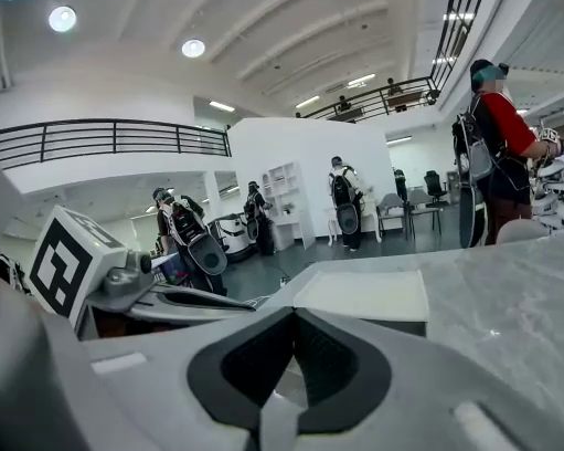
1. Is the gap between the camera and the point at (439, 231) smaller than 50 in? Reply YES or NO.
NO
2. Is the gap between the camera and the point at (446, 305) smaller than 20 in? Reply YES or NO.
YES
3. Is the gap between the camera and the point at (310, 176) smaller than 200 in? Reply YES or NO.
YES
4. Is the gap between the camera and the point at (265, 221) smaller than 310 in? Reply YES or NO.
YES
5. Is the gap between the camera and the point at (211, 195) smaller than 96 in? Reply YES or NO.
NO
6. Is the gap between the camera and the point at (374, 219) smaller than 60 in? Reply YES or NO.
NO
